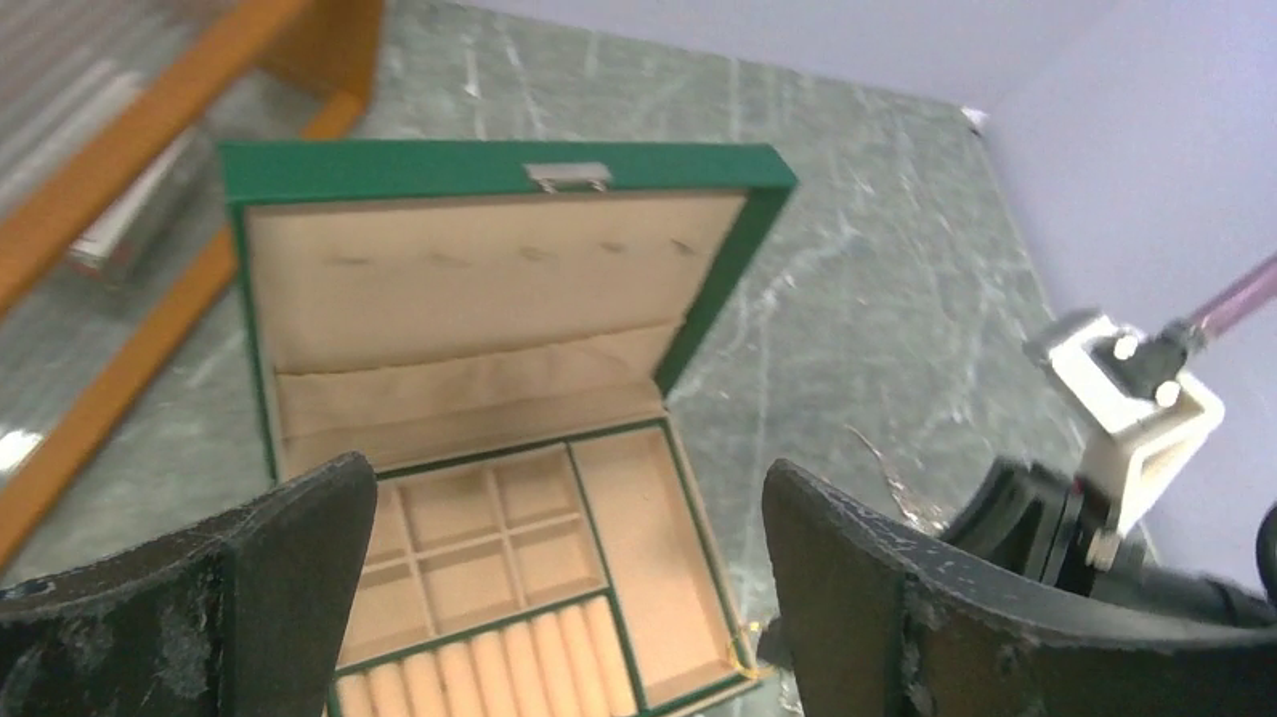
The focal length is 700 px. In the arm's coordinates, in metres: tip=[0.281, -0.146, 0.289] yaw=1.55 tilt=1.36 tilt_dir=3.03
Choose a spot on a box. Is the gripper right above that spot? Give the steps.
Box: pixel (490, 281)
Spot straight below the gripper: (407, 614)
Error right in the image ≈ 0.004 m
Error up in the image ≈ 0.128 m
Image right, in the arm's axes = (cos(yaw), sin(yaw)) = (cos(1.55), sin(1.55)) = (0.021, 1.000)
Image up, in the arm's axes = (-sin(yaw), cos(yaw)) = (-1.000, 0.021)
Move = error right · image right + error up · image up = 0.004 · (0.021, 1.000) + 0.128 · (-1.000, 0.021) = (-0.128, 0.007) m
Target = tip + move = (0.281, -0.146) + (-0.128, 0.007) = (0.153, -0.139) m
Distance to move = √((-0.128)² + 0.007²) = 0.128 m
Lined up (within 0.02 m)? 0.128 ≥ 0.02, so no
